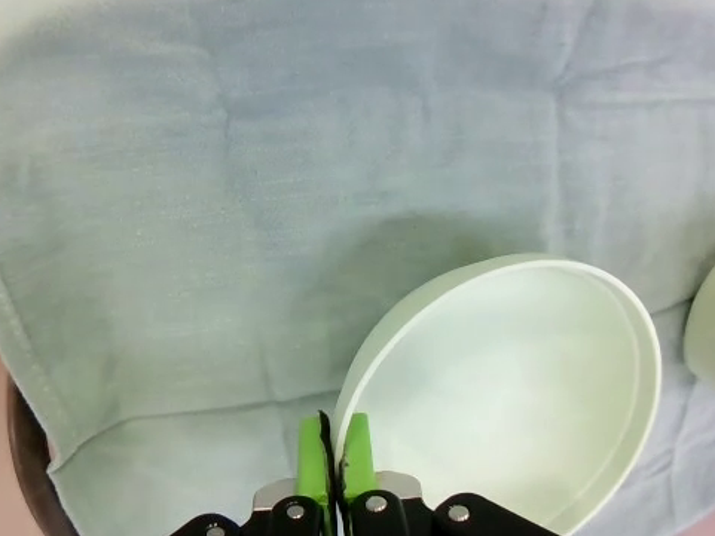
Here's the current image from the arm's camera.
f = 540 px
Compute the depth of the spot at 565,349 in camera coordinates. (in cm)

Around 17.5 centimeters

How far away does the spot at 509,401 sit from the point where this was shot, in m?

Around 0.181 meters

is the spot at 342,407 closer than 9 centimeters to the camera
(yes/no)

No

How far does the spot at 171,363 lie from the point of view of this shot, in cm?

Around 16.8 centimeters

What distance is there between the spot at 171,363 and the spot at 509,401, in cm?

Around 11.6 centimeters

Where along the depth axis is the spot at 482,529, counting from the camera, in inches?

Around 3.7 inches

